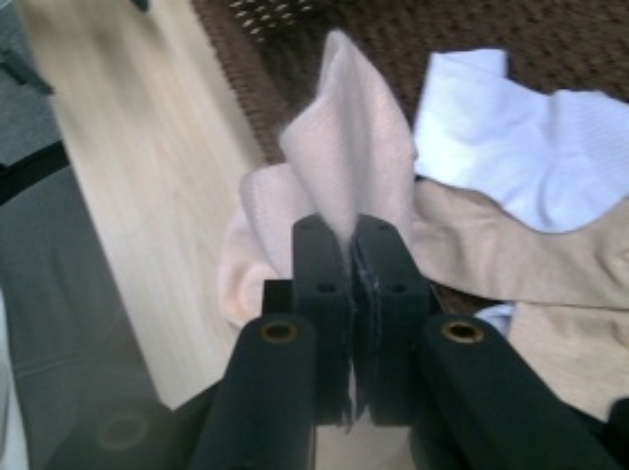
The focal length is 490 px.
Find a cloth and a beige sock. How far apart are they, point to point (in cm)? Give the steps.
Cloth: at (562, 151), depth ≈ 28.6 cm
Beige sock: at (623, 265), depth ≈ 25.4 cm
Difference in the image plane ≈ 6.6 cm
Depth difference = 28.6 - 25.4 = 3.2 cm
Distance = sqrt(difference in the image plane^2 + depth difference^2) = sqrt(6.6^2 + 3.2^2) = 7.3 cm
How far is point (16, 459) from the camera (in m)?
0.412
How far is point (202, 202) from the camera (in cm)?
35.5
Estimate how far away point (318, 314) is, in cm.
8.1
